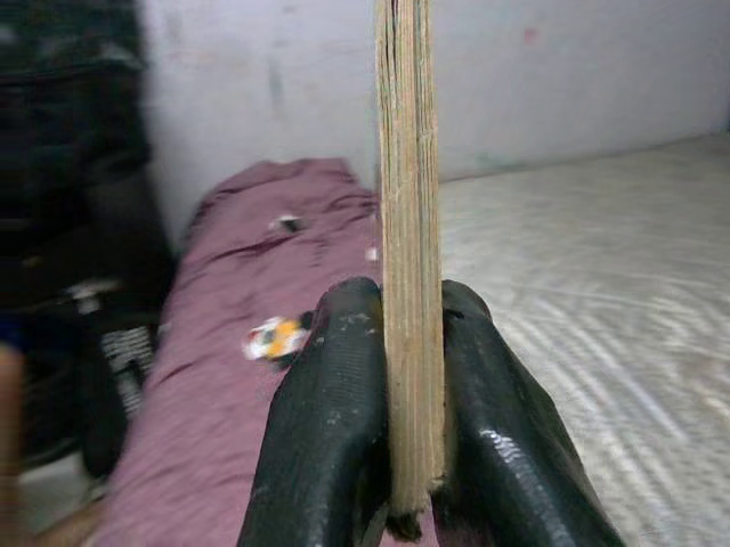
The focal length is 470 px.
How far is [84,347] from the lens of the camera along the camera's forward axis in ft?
3.33

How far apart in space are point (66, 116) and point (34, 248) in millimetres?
275

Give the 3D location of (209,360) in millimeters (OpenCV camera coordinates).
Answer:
(-246, 137, 719)

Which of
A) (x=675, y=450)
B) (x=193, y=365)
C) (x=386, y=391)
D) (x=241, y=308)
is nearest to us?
(x=386, y=391)

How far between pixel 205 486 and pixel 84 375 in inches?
26.66

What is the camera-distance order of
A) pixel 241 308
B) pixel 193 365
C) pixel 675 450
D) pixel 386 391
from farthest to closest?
pixel 241 308, pixel 193 365, pixel 675 450, pixel 386 391

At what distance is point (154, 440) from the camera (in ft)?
1.94

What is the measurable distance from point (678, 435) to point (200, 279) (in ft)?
2.68

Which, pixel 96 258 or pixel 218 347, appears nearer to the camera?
pixel 218 347

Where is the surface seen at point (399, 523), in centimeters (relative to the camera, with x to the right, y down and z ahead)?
(0.4, 3.5, 6.4)

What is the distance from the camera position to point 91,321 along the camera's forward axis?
1.01m

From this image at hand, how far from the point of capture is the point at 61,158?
85.6 cm

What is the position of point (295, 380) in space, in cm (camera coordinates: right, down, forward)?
(-1.0, 1.6, 6.7)

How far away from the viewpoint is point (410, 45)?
0.08m

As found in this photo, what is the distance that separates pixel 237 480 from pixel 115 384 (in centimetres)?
64.1

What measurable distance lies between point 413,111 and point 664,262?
92.5 centimetres

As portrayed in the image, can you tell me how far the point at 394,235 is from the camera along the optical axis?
6.9cm

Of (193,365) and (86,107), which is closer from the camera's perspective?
(193,365)

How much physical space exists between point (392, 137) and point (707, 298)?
0.84 metres

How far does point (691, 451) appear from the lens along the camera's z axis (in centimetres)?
49.1

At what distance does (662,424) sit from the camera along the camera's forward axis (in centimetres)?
52.6

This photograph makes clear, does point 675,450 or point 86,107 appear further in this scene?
point 86,107

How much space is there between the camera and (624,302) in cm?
74.0
